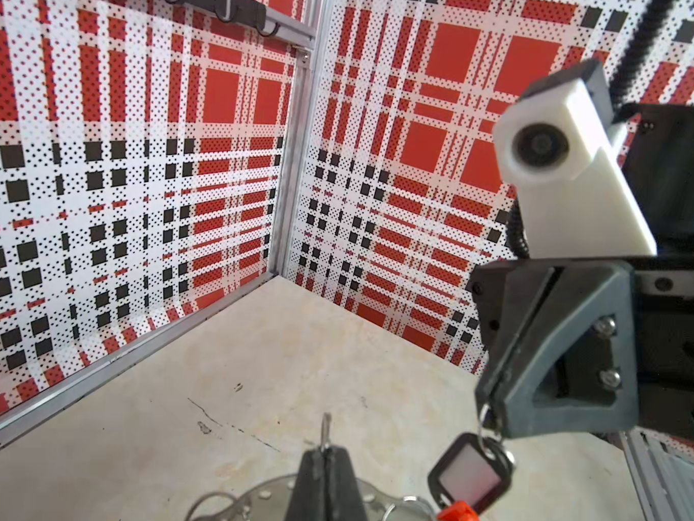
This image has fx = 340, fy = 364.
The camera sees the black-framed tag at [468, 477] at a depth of 124mm.
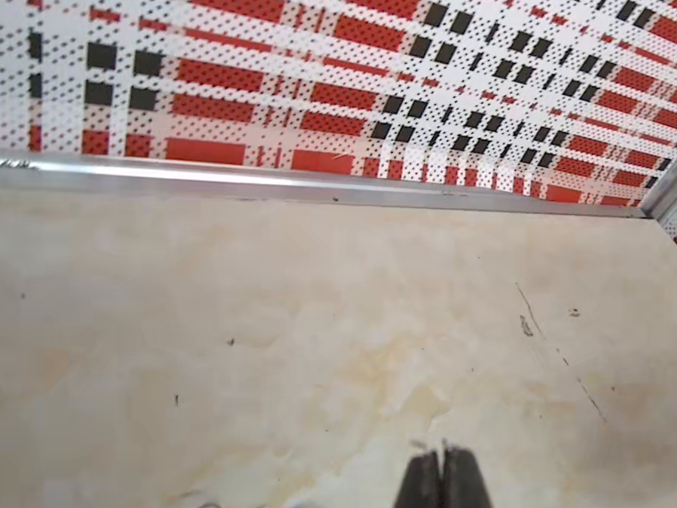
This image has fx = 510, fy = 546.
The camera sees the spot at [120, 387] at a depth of 336mm.
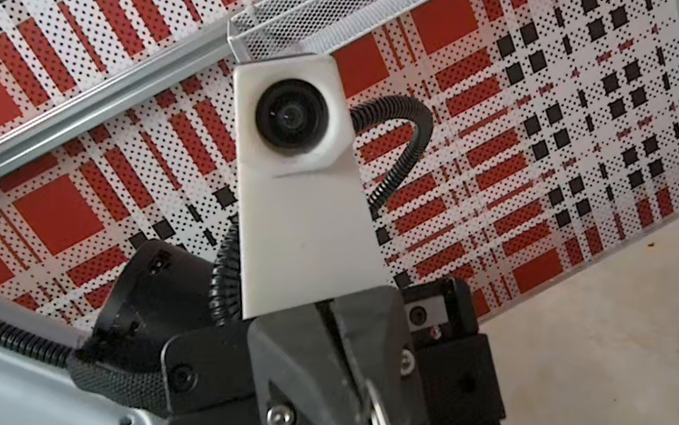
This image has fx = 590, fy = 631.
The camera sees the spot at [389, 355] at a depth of 148mm.
